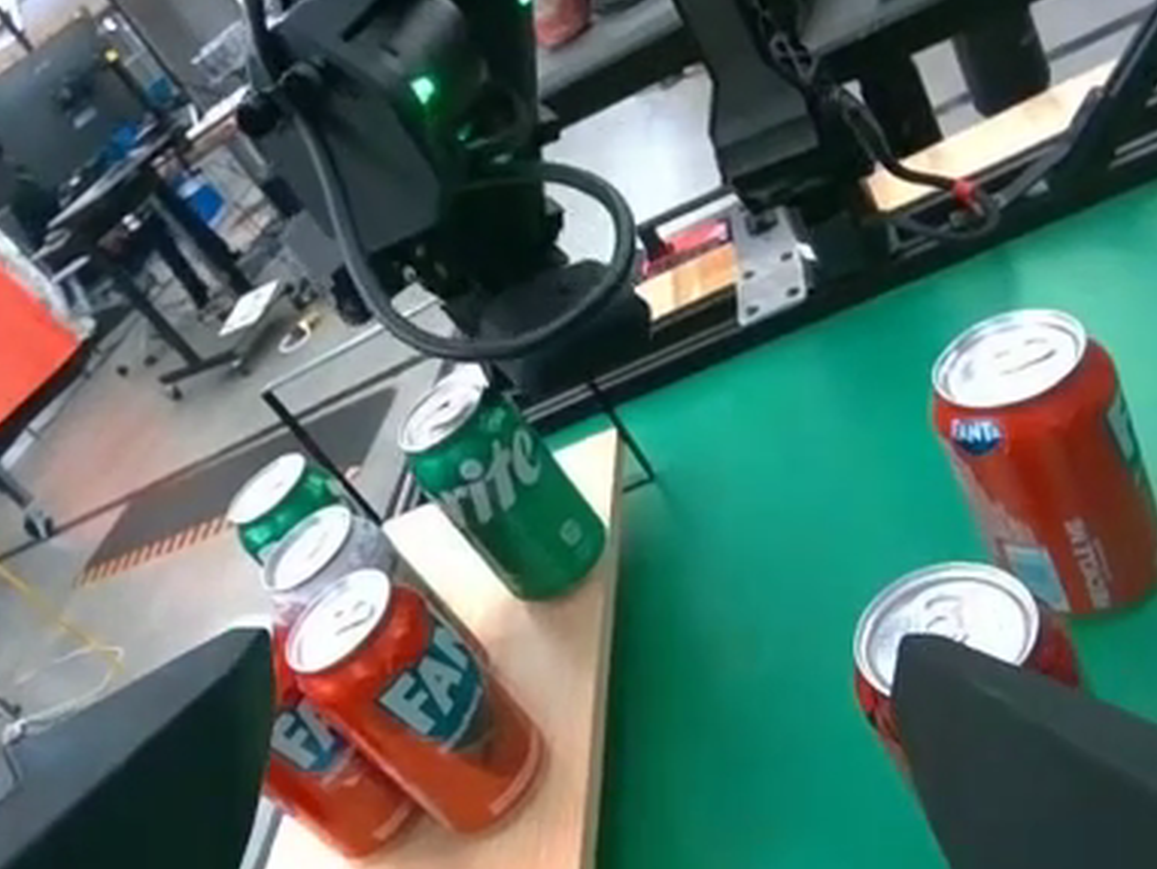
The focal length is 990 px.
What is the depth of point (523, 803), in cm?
45.0
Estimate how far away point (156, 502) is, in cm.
378.3
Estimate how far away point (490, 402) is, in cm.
49.0
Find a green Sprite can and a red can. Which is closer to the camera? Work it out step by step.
Green Sprite can: pixel (484, 466), depth ≈ 49.1 cm
Red can: pixel (1030, 417), depth ≈ 35.1 cm
Compare the depths: 35.1 < 49.1
Closer: red can
